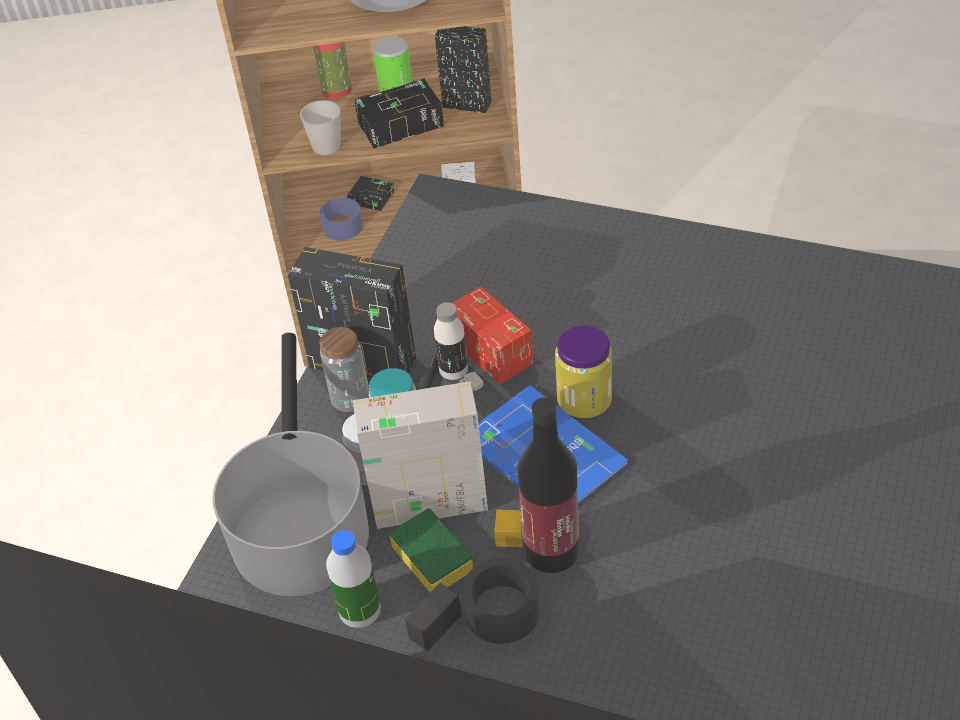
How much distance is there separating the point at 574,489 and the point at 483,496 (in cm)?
19.7

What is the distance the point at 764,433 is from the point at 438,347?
0.50 meters

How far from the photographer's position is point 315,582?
184.3 centimetres

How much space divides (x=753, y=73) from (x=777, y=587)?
235.6 cm

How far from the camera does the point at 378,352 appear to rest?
206.0 centimetres

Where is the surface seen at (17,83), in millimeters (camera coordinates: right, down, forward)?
(-1380, -825, 4076)

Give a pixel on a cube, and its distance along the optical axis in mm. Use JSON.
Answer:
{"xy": [508, 528], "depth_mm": 1864}

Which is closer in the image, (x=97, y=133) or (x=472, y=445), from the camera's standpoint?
(x=472, y=445)

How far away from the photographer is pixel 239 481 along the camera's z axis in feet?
6.28

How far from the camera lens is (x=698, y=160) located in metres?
3.61

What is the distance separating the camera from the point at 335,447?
1.90 metres

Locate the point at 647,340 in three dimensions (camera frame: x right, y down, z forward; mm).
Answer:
(262, -30, 2136)

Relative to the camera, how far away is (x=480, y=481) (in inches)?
74.11

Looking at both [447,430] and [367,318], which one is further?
[367,318]

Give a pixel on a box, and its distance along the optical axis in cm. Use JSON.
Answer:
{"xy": [433, 617], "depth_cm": 176.1}

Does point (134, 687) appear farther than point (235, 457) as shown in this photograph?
No

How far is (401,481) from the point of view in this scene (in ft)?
6.09

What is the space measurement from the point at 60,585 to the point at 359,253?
1.75 m

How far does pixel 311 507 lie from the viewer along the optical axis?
6.409ft
